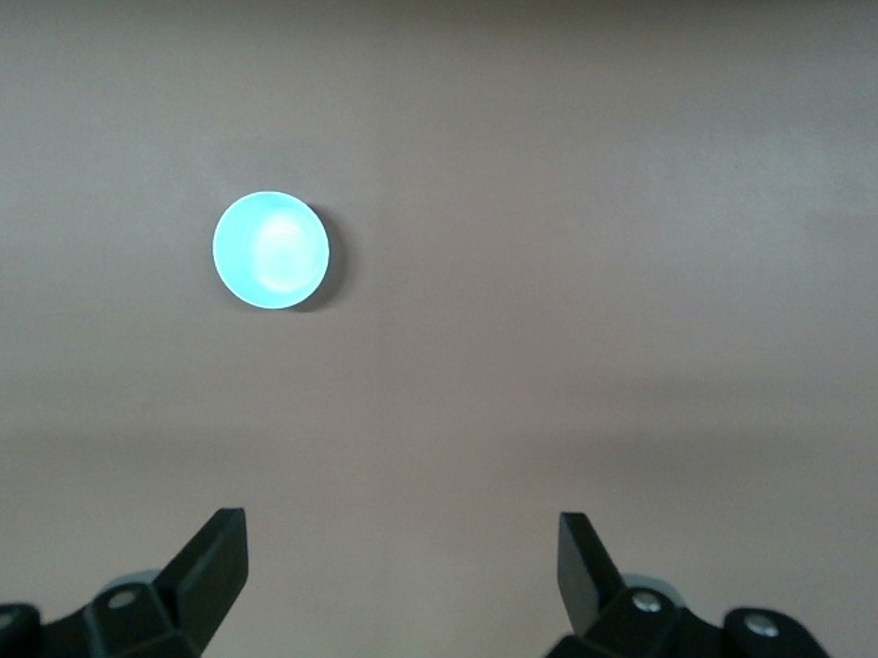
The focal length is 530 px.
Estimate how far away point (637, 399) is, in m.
0.602
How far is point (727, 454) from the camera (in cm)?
60.8
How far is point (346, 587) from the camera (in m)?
0.634
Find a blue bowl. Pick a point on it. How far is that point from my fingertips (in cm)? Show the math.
Where the fingertips would meet: at (407, 524), depth ≈ 16.4 cm
Blue bowl: at (272, 250), depth ≈ 58.1 cm
Ahead = object depth − fingertip depth = 58.1 − 16.4 = 41.7 cm
Right of the fingertips ≈ -17.6 cm
Down from the fingertips ≈ -14.9 cm
Straight-line distance = √(ahead² + right² + down²) = √(41.7² + (-17.6)² + (-14.9)²) = 47.7 cm
